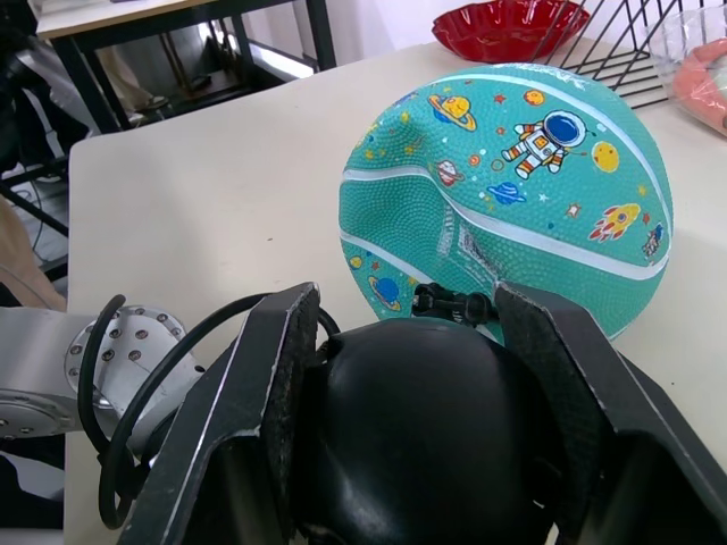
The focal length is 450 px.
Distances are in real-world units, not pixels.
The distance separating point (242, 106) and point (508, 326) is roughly 633 mm.
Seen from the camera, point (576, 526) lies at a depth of 62 mm.
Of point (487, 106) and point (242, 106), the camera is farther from point (242, 106).
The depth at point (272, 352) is 67 mm.
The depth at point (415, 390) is 67 mm.
